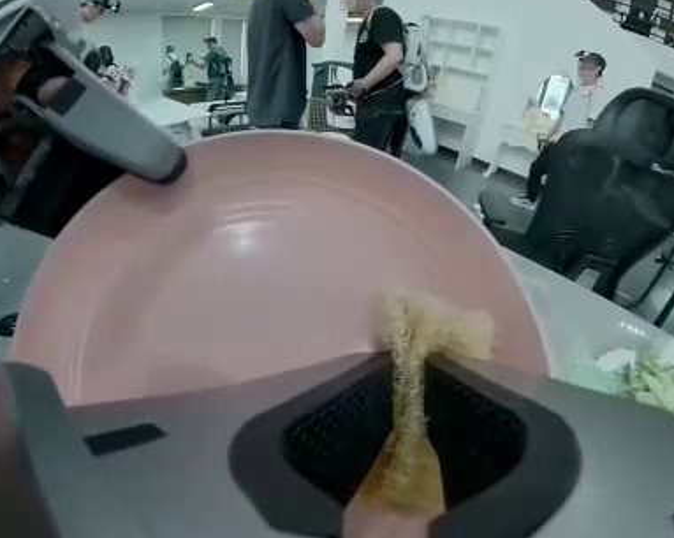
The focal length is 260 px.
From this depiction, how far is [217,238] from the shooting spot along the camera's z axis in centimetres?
15.1

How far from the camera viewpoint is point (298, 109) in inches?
41.65

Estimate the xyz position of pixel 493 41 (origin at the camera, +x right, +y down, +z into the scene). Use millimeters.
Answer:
(1672, -2630, 1983)

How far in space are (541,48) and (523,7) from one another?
1.757 feet

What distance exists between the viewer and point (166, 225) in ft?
0.475

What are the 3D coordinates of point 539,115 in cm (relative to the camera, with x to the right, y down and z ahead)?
(226.8, -175.4, 211.5)

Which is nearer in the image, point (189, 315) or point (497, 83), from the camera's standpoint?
point (189, 315)

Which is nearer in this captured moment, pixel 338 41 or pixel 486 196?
pixel 486 196

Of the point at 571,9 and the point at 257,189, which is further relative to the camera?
the point at 571,9

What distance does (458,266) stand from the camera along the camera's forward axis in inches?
4.91

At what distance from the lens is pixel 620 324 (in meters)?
0.309

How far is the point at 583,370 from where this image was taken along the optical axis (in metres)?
0.266

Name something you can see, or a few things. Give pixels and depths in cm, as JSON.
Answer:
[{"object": "thin tan sponge", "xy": [412, 396], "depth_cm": 10.8}]

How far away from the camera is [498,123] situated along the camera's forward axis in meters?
2.484

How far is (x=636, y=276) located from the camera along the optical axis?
49.25 inches

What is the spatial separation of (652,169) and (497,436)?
2.314ft

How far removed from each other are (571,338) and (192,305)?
18.50 inches

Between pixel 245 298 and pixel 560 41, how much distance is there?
3663 mm
